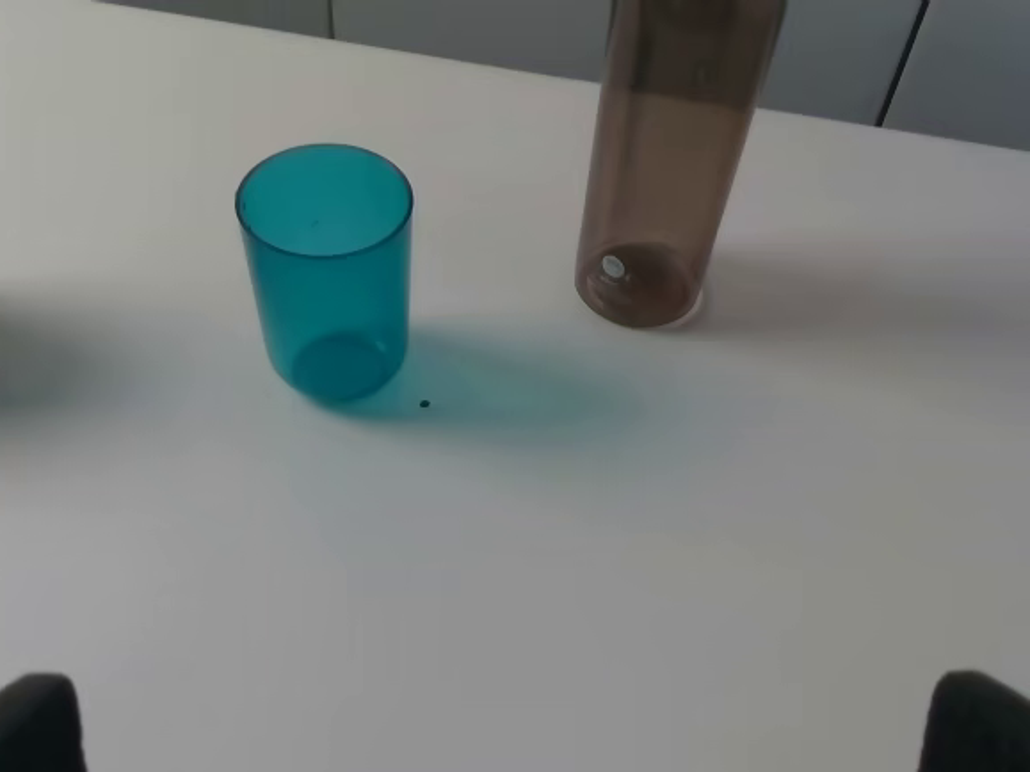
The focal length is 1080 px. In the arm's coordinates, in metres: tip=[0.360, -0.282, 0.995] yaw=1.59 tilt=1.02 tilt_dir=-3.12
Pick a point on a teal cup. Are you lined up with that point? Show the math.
Teal cup: at (324, 267)
Spot straight below the gripper: below the image
Error right in the image ≈ -0.045 m
Error up in the image ≈ 0.246 m
Image right, in the arm's axes = (cos(yaw), sin(yaw)) = (cos(1.59), sin(1.59)) = (-0.019, 1.000)
Image up, in the arm's axes = (-sin(yaw), cos(yaw)) = (-1.000, -0.019)
Move = error right * image right + error up * image up = -0.045 * (-0.019, 1.000) + 0.246 * (-1.000, -0.019) = (-0.245, -0.050) m
Goal = tip + move = (0.360, -0.282) + (-0.245, -0.050) = (0.115, -0.332) m
Length of the move = sqrt((-0.245)^2 + (-0.050)^2) = 0.250 m
Lined up (within 0.02 m)? 0.250 >= 0.02, so no
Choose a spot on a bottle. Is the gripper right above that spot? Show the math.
Bottle: at (673, 153)
Spot straight below the gripper: below the image
Error right in the image ≈ 0.094 m
Error up in the image ≈ 0.305 m
Image right, in the arm's axes = (cos(yaw), sin(yaw)) = (cos(1.59), sin(1.59)) = (-0.019, 1.000)
Image up, in the arm's axes = (-sin(yaw), cos(yaw)) = (-1.000, -0.019)
Move = error right * image right + error up * image up = 0.094 * (-0.019, 1.000) + 0.305 * (-1.000, -0.019) = (-0.307, 0.088) m
Goal = tip + move = (0.360, -0.282) + (-0.307, 0.088) = (0.053, -0.194) m
Length of the move = sqrt((-0.307)^2 + 0.088^2) = 0.319 m
Lined up (within 0.02 m)? 0.319 >= 0.02, so no
